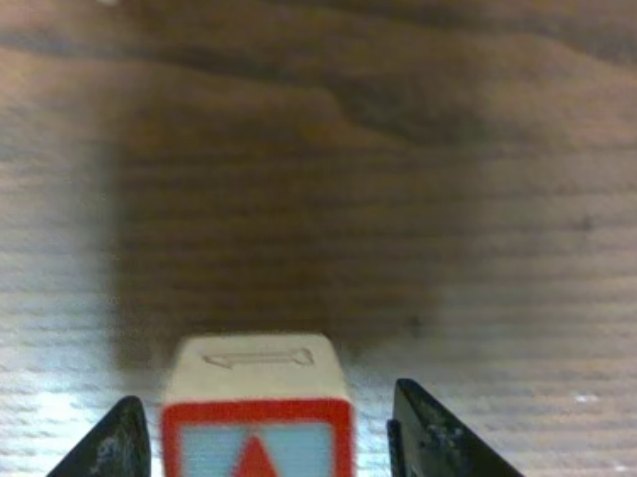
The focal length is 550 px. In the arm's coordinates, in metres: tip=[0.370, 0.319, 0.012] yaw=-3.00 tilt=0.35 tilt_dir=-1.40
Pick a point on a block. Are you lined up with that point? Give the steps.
Block: pixel (257, 411)
Going straight down, the gripper lands at: (253, 439)
Error right in the image ~ 0.001 m
Error up in the image ~ 0.010 m
Image right, in the arm's axes = (cos(yaw), sin(yaw)) = (cos(-3.00), sin(-3.00)) = (-0.990, -0.141)
Image up, in the arm's axes = (-sin(yaw), cos(yaw)) = (0.141, -0.990)
Move = error right * image right + error up * image up = 0.001 * (-0.990, -0.141) + 0.010 * (0.141, -0.990) = (0.000, -0.010) m
Goal = tip + move = (0.370, 0.319) + (0.000, -0.010) = (0.370, 0.309) m
Distance to move = sqrt(0.000**2 + (-0.010)**2) = 0.010 m
Lined up (within 0.02 m)? 0.010 < 0.02, so yes
